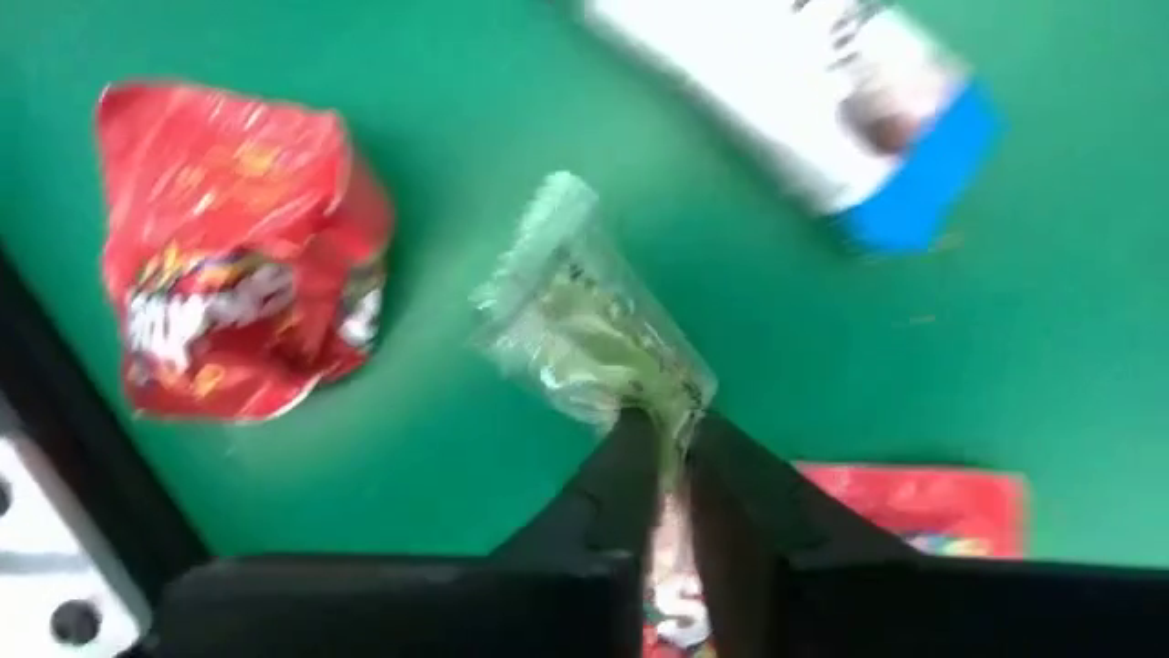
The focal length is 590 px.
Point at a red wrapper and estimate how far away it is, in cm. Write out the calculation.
Position in the image: (252, 222)
Edges: (244, 97), (244, 419)
Size in pixels = 419 − 97 = 322 px
Real size ≈ 6.0 cm
Distance = focal length × real size ÷ size in pixels = 590 × 6.0 ÷ 322 = 11.0 cm
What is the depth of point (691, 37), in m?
0.095
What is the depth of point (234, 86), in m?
0.118
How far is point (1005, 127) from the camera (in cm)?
10.3
